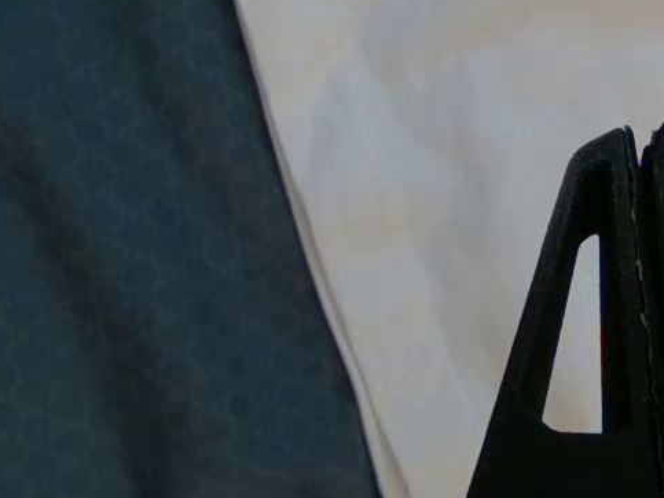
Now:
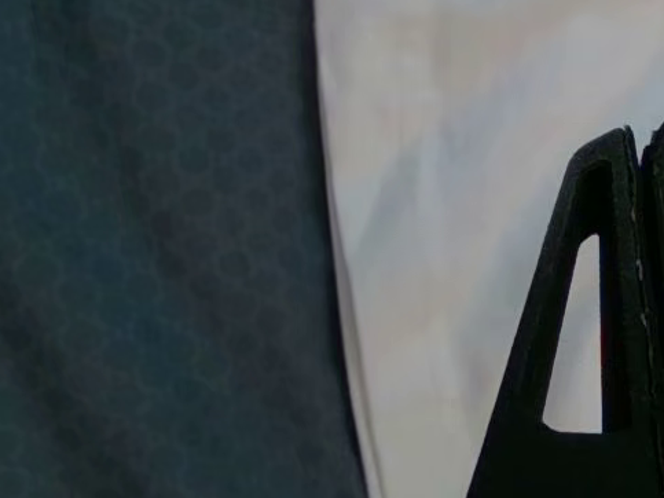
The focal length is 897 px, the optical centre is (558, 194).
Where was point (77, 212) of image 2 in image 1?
[96, 98]
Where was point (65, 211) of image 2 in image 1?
[84, 96]
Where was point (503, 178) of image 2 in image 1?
[502, 86]
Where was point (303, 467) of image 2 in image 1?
[305, 350]
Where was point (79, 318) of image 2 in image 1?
[97, 198]
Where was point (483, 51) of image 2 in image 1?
out of view
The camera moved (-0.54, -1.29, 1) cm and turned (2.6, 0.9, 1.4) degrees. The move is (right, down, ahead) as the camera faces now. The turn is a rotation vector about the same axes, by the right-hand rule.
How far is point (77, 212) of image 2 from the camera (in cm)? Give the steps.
Match in image 1: (96, 98)
Lens distortion: small
With the camera's turn undone = (96, 98) rotated by (-2.6, -0.9, -1.4) degrees = (78, 150)
Shift in y = 150 − 212 = -62 px
Pixels from centre = 150 − 194 = -44 px
Depth = (focal length × move down − pixels from centre × move ahead) / shift = (897 × (-1.29) − (-44) × 1) / (-62) = (-1157.13 − (-44)) / (-62) = -1113.13 / (-62) = 18.0 cm
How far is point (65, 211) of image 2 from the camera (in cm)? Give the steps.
Match in image 1: (84, 96)
Lens distortion: small
With the camera's turn undone = (84, 96) rotated by (-2.6, -0.9, -1.4) degrees = (66, 148)
Shift in y = 148 − 211 = -63 px
Pixels from centre = 148 − 194 = -46 px
Depth = (focal length × move down − pixels from centre × move ahead) / shift = (897 × (-1.29) − (-46) × 1) / (-63) = (-1157.13 − (-46)) / (-63) = -1111.13 / (-63) = 17.6 cm
